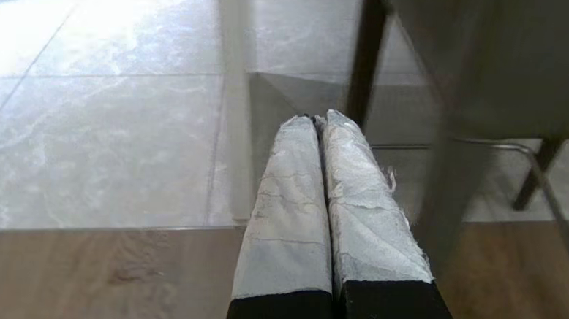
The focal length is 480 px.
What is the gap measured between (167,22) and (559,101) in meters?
1.569

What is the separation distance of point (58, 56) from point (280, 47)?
728mm

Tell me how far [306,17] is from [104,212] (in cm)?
108.5

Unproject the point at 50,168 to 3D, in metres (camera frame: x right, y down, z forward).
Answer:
(-0.556, 0.020, 1.108)

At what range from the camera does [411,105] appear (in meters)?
1.333

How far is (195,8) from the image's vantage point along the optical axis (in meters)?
1.800

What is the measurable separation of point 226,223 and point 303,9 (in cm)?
109.2

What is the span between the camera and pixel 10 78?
1417 mm

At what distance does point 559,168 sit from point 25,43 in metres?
1.668

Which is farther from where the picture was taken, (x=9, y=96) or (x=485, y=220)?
(x=9, y=96)

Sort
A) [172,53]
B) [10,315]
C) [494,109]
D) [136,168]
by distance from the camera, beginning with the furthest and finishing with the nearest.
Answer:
[172,53] > [136,168] > [10,315] > [494,109]

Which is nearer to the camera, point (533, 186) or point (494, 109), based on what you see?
point (494, 109)

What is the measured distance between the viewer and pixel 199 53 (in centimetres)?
153.3

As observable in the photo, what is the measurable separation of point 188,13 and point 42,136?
79.3cm

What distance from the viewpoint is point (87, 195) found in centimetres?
104.3

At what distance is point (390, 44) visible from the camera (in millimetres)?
1597

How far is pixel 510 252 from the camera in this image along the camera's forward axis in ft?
3.173

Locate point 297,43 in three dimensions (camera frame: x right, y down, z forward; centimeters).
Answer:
(4.1, -39.3, 159.2)

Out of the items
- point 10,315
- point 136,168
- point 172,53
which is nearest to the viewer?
point 10,315

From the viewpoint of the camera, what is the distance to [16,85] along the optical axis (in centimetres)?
139.0

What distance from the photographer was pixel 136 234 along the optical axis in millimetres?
967

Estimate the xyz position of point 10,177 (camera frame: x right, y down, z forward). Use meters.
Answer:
(-0.640, 0.040, 1.085)
